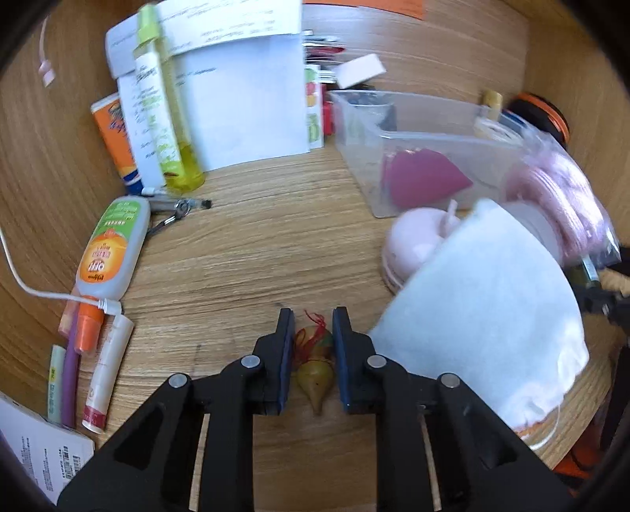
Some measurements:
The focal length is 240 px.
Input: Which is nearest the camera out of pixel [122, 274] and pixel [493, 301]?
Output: pixel [493, 301]
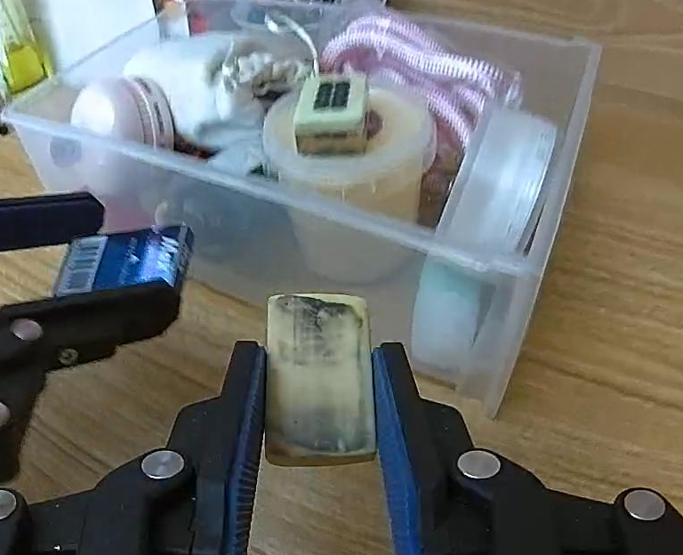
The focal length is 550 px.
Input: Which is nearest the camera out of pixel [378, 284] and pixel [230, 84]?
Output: pixel [378, 284]
